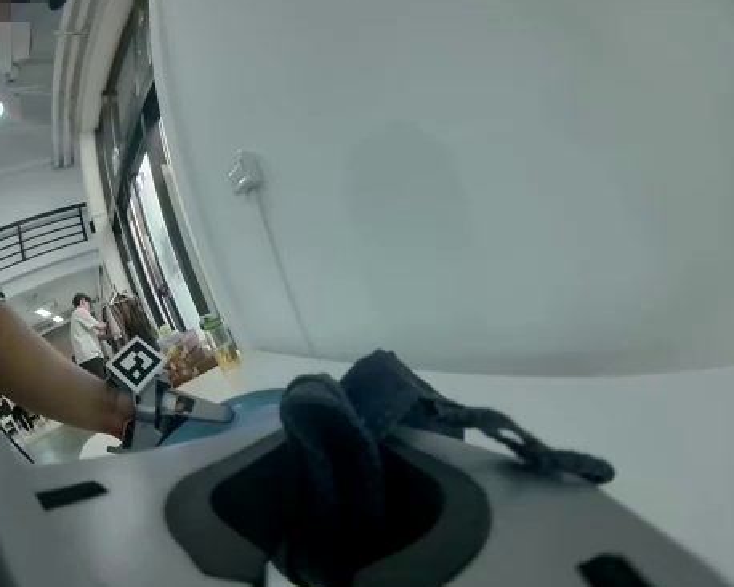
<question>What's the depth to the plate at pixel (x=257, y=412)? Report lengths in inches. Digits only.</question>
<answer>12.8</answer>
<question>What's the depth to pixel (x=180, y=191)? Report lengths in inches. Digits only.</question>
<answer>26.7</answer>
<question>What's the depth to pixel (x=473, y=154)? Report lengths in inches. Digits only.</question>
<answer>12.9</answer>
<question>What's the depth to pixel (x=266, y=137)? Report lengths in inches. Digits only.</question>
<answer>19.3</answer>
